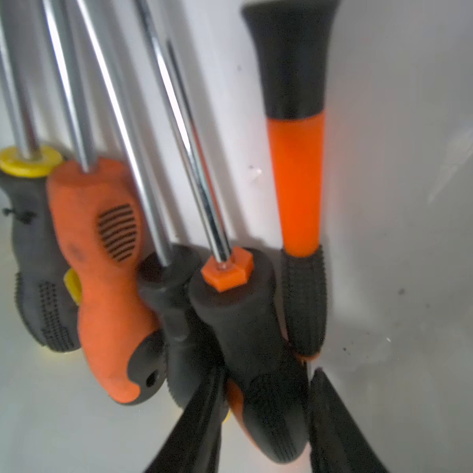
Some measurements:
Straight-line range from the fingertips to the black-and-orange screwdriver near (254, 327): 0.030 m.
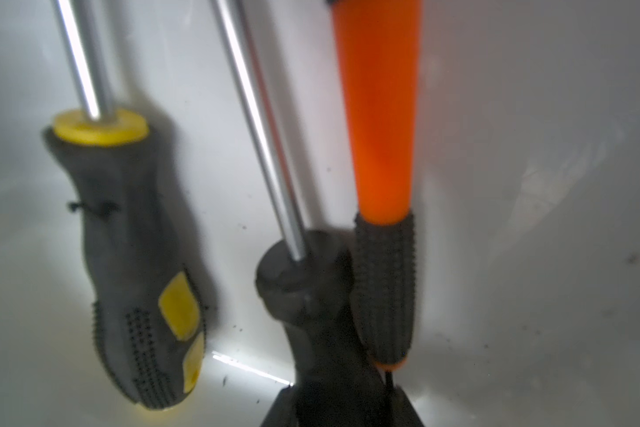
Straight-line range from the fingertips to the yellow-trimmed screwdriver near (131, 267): 0.071 m.
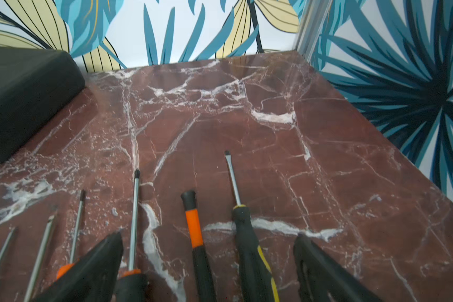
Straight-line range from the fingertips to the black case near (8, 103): 0.300 m.
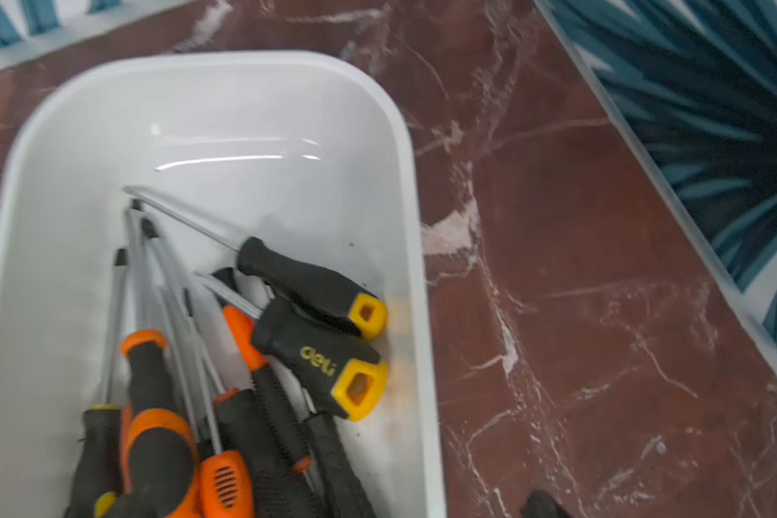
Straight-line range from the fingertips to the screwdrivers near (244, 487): 0.092 m.
